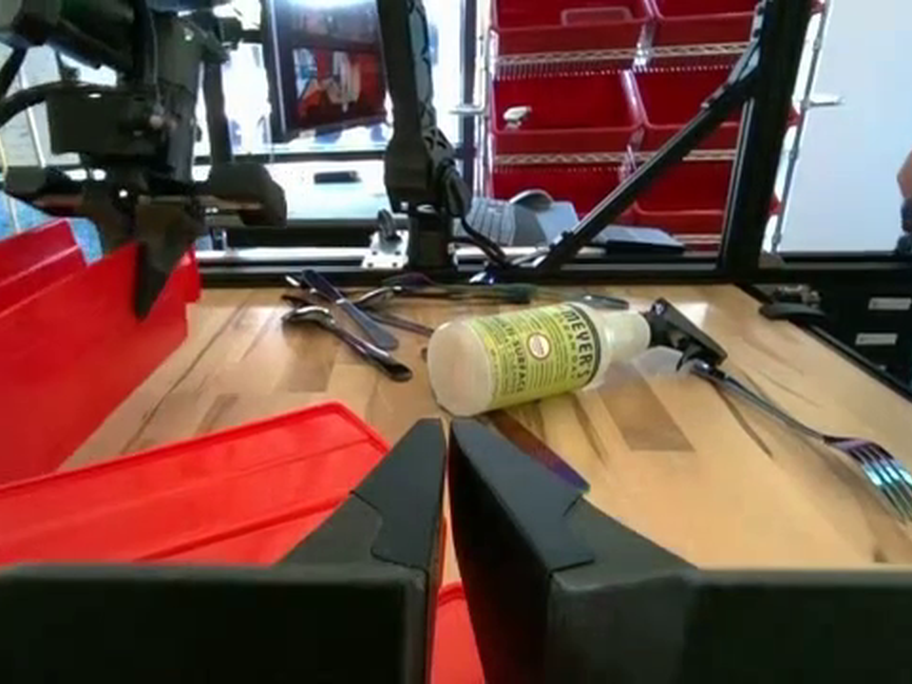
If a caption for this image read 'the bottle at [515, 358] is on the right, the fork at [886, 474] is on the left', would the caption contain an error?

yes

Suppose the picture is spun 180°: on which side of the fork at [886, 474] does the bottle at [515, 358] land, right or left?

right

